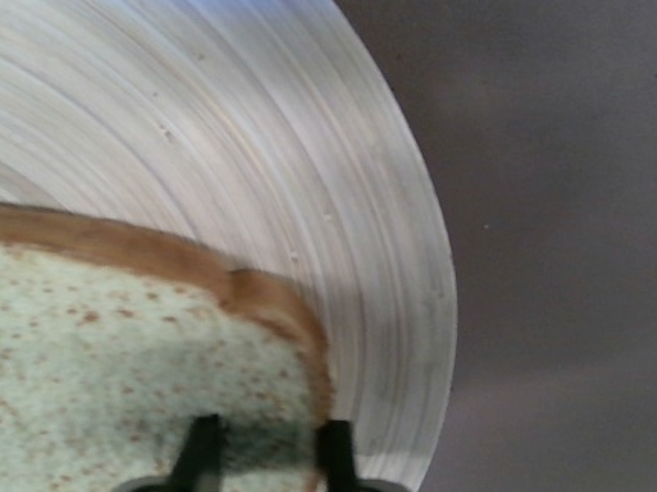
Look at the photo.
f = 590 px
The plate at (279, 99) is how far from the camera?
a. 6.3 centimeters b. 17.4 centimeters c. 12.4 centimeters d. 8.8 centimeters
c
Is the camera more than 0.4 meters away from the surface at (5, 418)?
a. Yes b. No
b
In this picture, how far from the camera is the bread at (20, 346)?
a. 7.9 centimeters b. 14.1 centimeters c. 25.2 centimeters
b
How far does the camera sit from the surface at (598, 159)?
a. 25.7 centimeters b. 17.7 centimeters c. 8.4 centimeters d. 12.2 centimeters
b
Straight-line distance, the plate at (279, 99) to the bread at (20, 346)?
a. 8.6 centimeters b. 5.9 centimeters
a
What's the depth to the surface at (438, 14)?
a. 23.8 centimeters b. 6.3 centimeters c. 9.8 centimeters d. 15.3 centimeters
d
